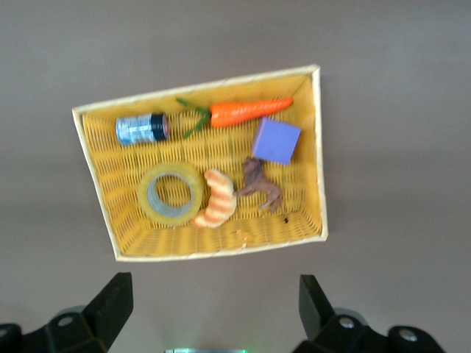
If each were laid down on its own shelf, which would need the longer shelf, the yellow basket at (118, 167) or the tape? The yellow basket
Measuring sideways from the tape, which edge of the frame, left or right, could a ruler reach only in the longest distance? Right
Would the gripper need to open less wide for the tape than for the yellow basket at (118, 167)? Yes
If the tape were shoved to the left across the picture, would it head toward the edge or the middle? The edge
